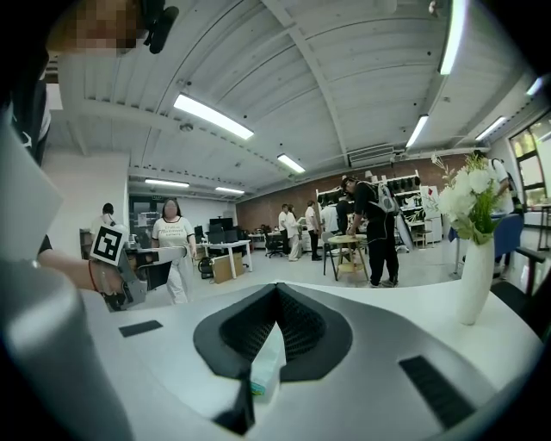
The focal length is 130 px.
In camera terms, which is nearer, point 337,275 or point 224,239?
point 337,275

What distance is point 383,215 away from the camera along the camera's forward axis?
1239mm

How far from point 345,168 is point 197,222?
624.1cm

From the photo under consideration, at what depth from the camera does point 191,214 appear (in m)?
5.093

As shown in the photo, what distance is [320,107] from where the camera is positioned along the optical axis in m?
1.750

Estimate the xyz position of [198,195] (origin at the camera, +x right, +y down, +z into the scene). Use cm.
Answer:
(-332.4, -105.5, 508.3)

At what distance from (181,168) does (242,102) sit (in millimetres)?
2628

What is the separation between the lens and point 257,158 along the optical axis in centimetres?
327.5

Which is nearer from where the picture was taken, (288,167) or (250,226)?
(288,167)

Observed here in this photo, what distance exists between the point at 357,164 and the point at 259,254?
470.2cm

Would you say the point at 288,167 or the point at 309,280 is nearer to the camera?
the point at 309,280

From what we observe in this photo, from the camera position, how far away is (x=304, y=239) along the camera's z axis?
14.404 ft

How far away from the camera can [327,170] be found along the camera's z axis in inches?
169.42

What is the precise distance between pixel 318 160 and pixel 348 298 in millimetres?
4211

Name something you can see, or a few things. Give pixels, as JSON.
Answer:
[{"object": "pouch", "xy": [263, 368]}, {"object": "vase", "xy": [474, 263]}]

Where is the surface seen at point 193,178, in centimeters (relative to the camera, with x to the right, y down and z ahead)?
(-270.0, -136.8, 375.0)

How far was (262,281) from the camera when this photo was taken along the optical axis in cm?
240.7

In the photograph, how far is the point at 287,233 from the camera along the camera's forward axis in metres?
3.729
